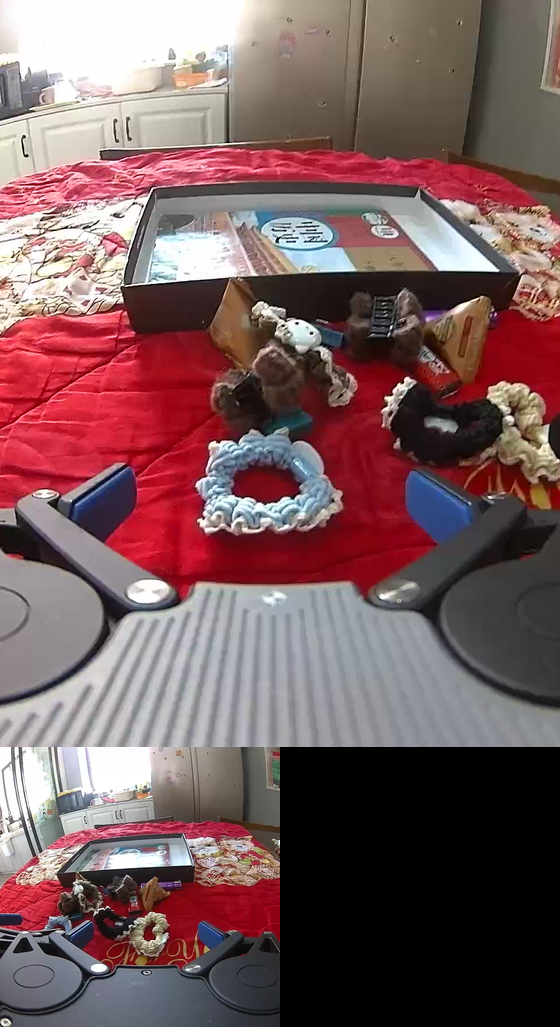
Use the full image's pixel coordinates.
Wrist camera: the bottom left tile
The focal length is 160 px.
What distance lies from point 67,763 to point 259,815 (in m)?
2.677

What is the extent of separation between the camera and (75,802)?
5.959ft

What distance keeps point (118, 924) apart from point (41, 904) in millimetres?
216

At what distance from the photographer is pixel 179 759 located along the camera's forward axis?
3.541ft

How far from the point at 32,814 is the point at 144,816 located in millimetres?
1471

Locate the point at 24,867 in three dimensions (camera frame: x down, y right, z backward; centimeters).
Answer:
(-7.5, -47.1, -52.7)

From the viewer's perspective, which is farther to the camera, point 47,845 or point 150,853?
point 47,845

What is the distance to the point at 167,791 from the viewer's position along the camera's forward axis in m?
1.288

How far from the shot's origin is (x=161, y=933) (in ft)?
0.726

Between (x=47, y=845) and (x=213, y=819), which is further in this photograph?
(x=47, y=845)

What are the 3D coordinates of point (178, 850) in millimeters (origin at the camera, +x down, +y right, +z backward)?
(-105, 109, -444)

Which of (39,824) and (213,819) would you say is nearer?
(213,819)

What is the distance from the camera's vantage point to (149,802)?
1.706 metres

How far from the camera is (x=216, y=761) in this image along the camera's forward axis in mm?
1008

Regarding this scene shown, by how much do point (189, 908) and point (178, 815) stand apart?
1.382m

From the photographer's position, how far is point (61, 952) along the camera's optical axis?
0.224 feet

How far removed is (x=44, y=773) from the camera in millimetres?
1611
